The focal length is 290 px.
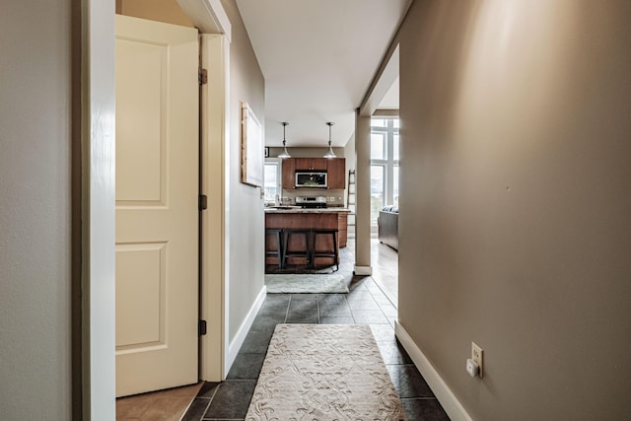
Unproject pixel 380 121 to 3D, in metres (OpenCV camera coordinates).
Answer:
(1.93, -2.66, 8.83)

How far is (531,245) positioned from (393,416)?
40.9 inches

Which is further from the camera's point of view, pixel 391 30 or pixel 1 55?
pixel 391 30

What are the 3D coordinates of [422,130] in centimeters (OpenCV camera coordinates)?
(65, -48, 178)

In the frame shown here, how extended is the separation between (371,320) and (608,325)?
6.60 feet

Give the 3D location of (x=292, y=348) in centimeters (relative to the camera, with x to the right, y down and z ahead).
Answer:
(-16, 95, 204)

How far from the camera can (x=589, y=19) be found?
72 cm

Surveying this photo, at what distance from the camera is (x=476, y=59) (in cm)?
120

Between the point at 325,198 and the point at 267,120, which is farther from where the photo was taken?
the point at 325,198

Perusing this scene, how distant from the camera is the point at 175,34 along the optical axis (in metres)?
1.60

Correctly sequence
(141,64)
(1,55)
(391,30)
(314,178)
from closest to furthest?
(1,55), (141,64), (391,30), (314,178)

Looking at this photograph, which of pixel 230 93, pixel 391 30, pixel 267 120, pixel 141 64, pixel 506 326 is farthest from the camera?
pixel 267 120

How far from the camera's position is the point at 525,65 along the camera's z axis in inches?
36.6

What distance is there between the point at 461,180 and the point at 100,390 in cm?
144

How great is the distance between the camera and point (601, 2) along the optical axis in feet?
2.26

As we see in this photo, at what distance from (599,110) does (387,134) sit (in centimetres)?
856

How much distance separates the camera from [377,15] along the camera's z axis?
213cm

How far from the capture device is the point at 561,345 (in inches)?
31.3

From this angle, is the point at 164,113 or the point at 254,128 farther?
the point at 254,128

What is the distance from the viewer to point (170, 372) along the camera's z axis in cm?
161

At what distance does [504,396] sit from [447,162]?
39.0 inches

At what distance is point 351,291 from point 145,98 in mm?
2721

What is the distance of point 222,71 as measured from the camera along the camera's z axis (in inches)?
66.6
